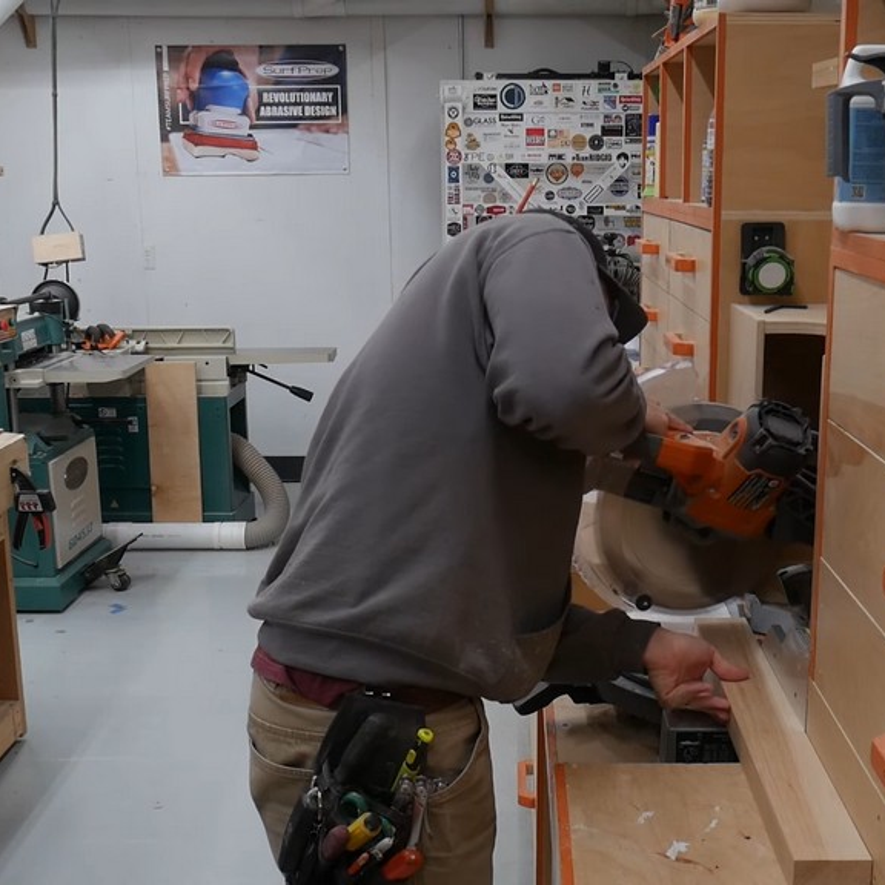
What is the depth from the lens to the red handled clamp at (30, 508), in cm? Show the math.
Opposite edges: (17, 466), (18, 550)
Real span across the view ≈ 19.9 cm
Span in the image = √((18 − 17)² + (550 − 466)²) = 84 px
Focal length ≈ 1150 px
Distance from the camera = focal length × real span / span in the image = 1150 × 19.9 / 84 = 272.4 cm
